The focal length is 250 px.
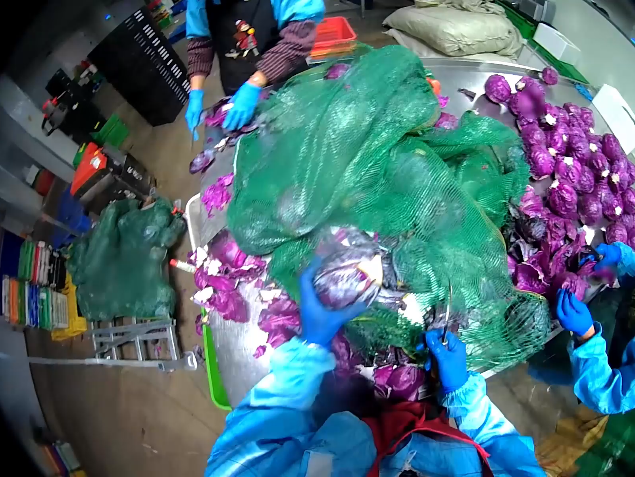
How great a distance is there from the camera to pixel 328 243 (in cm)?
59.1

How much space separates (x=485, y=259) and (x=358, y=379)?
0.42m

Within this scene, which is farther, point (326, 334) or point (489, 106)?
point (489, 106)

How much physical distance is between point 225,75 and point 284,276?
78.3 centimetres

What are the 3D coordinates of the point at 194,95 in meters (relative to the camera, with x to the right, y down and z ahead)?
(-0.449, -0.507, 0.683)

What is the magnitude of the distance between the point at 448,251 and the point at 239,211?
504 millimetres

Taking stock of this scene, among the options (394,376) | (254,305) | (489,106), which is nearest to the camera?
(394,376)

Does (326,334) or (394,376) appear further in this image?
(394,376)

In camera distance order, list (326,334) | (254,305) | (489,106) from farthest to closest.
(489,106) → (254,305) → (326,334)

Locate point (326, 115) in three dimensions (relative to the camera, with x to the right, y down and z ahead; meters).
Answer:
(0.014, -0.251, 0.455)

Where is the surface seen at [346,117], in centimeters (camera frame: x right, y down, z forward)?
(5.4, -24.3, 44.8)

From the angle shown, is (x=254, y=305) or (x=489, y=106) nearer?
(x=254, y=305)

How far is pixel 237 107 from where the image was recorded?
2.129ft

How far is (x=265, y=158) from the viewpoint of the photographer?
57.4 cm

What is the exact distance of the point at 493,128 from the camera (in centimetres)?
43.2

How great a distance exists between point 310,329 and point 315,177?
0.931 feet

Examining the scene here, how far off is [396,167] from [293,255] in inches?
12.21

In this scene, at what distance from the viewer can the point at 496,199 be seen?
501mm

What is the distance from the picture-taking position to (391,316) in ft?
1.50

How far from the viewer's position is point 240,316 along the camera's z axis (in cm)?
57.6

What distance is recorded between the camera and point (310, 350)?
373 millimetres

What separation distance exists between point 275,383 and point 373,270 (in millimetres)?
257

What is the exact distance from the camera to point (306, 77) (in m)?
0.70
